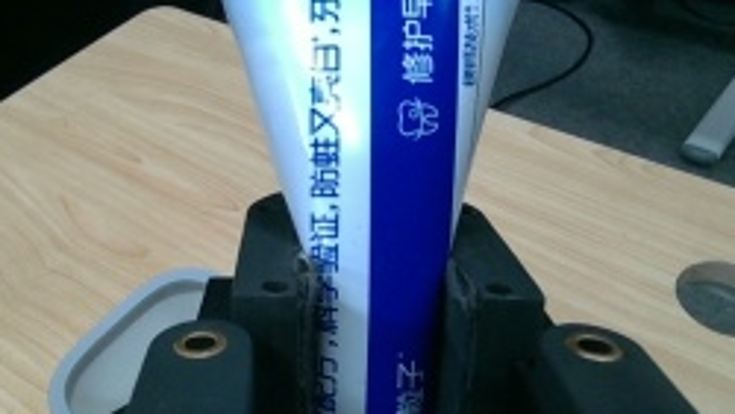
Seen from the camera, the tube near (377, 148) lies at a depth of 8.0 cm.
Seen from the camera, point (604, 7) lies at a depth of 178.1 cm.
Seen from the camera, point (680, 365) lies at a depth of 32.5 cm.
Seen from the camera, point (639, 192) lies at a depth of 40.7 cm.
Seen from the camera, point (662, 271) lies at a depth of 36.4 cm.
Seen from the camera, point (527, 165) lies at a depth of 42.8 cm.
